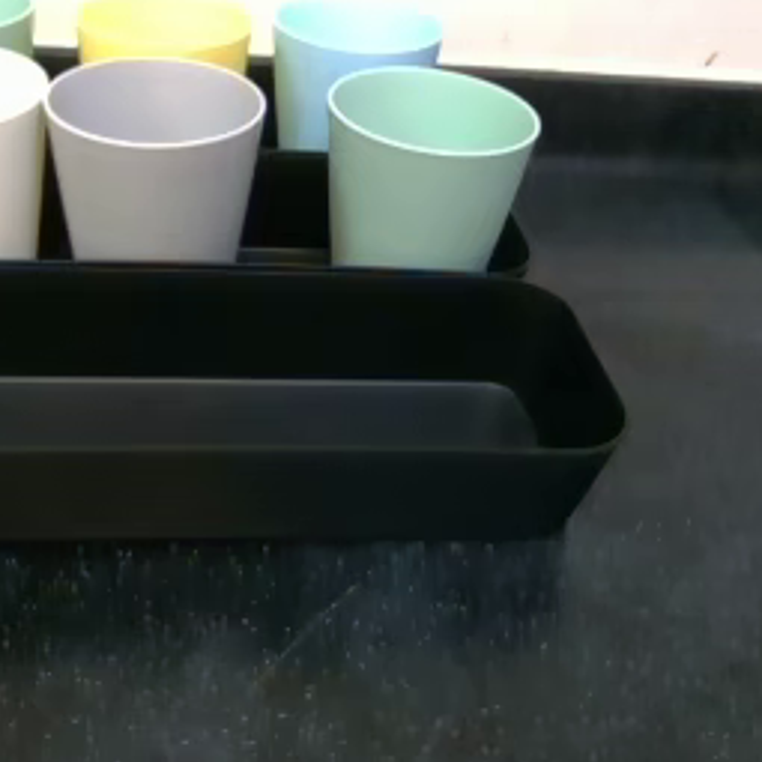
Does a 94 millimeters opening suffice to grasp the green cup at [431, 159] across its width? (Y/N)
Y
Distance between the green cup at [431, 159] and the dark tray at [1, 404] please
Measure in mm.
167 millimeters
